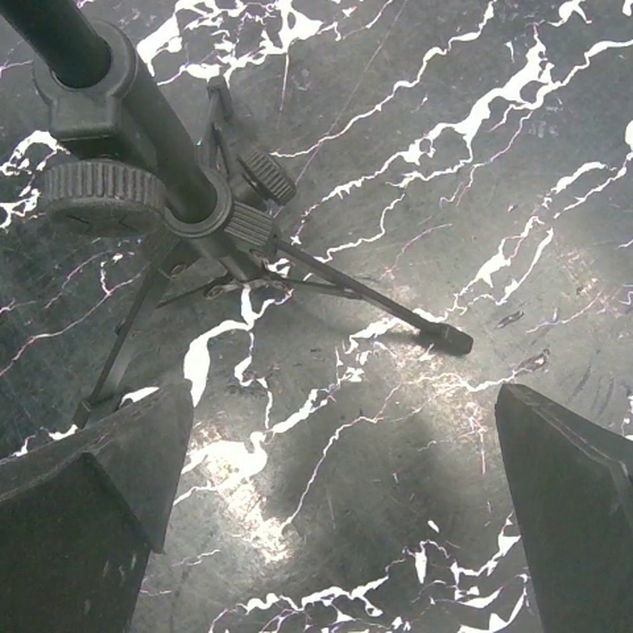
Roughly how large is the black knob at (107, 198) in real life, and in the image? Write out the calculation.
Actual span: about 2.1 cm
Edge pixels: (41, 198), (165, 198)
Span in the image = 165 - 41 = 124 px
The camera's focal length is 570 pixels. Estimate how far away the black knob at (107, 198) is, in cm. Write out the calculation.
Depth = focal length * actual span / span in the image = 570 * 2.1 / 124 = 9.7 cm
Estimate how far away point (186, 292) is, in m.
0.262
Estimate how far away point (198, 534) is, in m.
0.243
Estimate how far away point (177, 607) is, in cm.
23.8
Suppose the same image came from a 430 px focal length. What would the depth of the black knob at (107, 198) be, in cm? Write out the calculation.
Depth = focal length * actual span / span in the image = 430 * 2.1 / 124 = 7.3 cm
